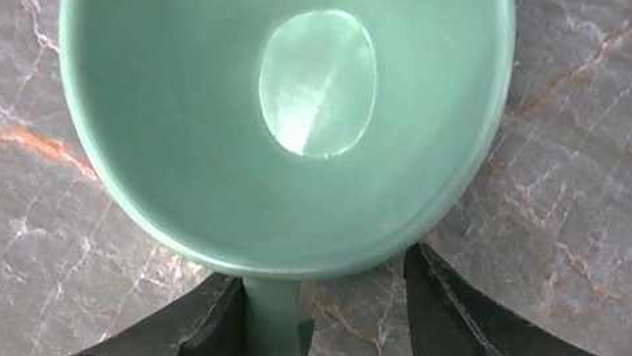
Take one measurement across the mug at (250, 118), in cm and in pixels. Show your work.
True span ≈ 7.6 cm
Endpoints: (72, 118), (499, 118)
Span in pixels = 499 - 72 = 427 px
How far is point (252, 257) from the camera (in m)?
0.102
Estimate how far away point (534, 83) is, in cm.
16.2
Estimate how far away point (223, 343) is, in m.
0.102
